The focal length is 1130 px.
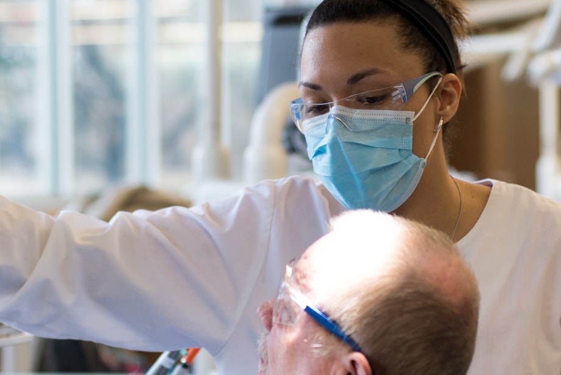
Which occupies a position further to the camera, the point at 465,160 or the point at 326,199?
the point at 465,160

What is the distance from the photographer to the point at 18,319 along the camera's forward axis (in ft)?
5.14

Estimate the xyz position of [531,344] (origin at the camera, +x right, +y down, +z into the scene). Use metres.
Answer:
(0.35, 0.22, 1.58)

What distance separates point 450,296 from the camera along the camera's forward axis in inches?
48.1

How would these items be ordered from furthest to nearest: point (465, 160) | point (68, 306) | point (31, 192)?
point (465, 160), point (31, 192), point (68, 306)

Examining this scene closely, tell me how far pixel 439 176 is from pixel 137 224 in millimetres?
444

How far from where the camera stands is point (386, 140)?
1.58 metres

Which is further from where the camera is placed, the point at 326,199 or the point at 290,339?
the point at 326,199

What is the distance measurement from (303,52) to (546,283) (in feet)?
1.54

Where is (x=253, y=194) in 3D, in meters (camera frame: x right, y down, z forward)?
(-0.04, 0.01, 1.70)

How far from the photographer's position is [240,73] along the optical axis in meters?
9.35

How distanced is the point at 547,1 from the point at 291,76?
2781 millimetres

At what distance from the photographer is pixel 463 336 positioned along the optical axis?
1.23 meters

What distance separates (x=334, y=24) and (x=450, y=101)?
0.22 metres

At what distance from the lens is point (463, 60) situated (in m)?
1.80

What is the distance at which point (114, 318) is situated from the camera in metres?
1.64

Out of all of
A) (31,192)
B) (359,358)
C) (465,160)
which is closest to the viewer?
(359,358)

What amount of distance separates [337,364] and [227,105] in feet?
26.1

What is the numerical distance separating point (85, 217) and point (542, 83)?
233 inches

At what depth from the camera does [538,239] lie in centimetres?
162

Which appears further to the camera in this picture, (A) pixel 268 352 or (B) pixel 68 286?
(B) pixel 68 286

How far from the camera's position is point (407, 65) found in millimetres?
1587

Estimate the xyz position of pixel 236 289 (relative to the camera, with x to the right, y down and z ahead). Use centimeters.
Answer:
(-7, 15, 168)
